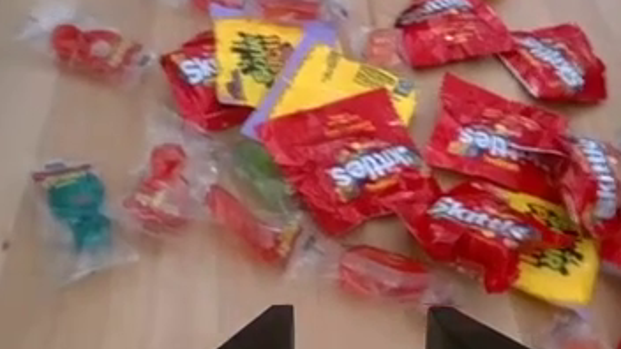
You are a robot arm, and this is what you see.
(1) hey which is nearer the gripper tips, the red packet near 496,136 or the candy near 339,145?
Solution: The candy
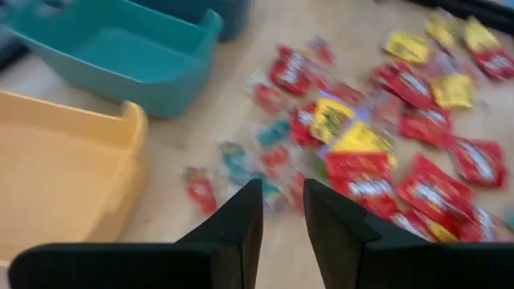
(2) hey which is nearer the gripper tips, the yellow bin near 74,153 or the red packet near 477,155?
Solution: The yellow bin
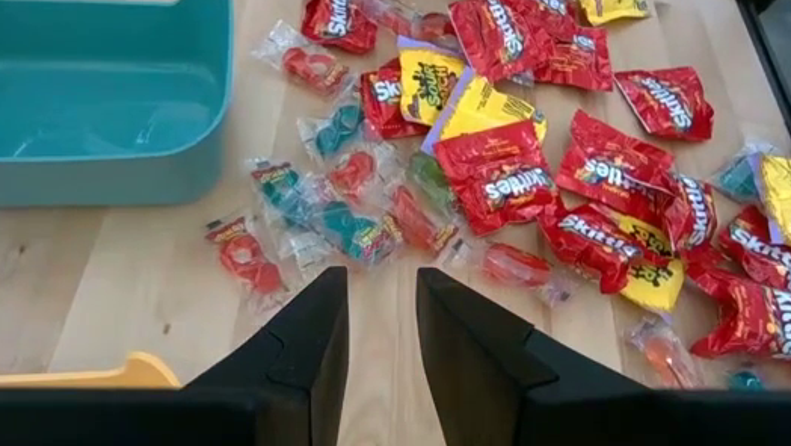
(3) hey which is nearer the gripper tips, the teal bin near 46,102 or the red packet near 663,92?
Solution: The teal bin
